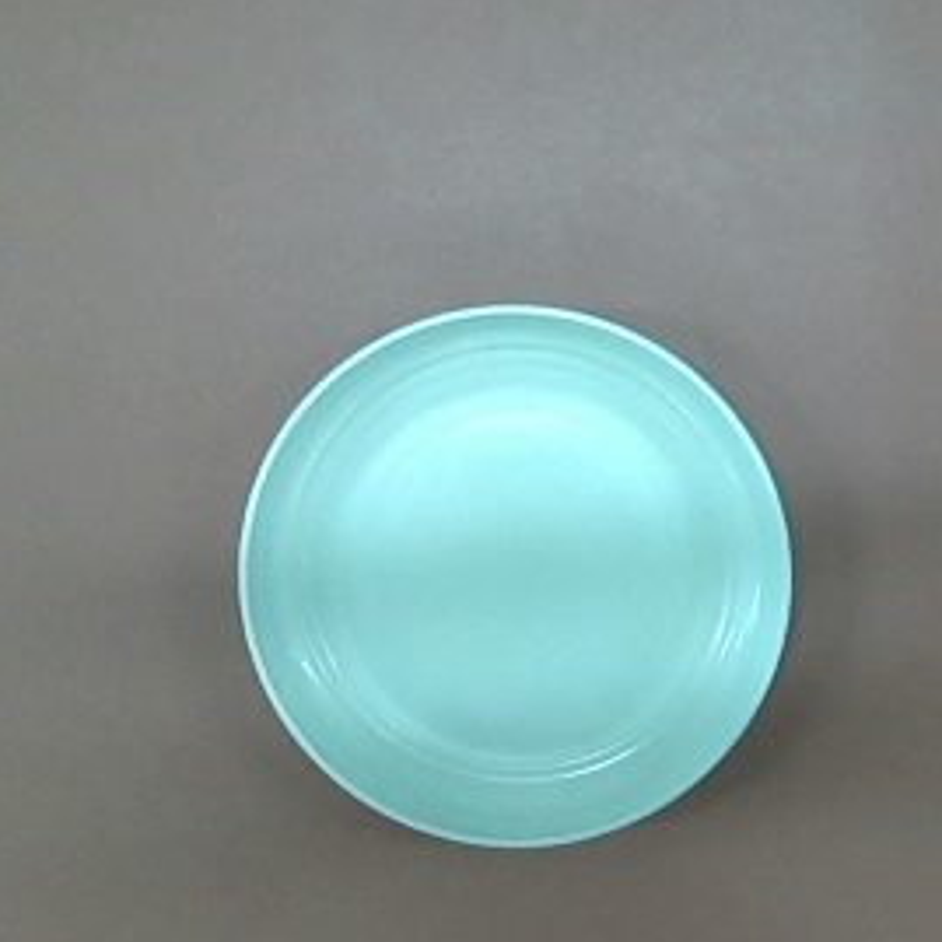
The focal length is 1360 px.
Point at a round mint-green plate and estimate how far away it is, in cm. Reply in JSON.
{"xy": [516, 544], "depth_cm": 50.7}
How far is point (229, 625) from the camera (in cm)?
51.8
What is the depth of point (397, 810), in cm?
50.1
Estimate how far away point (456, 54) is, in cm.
48.9
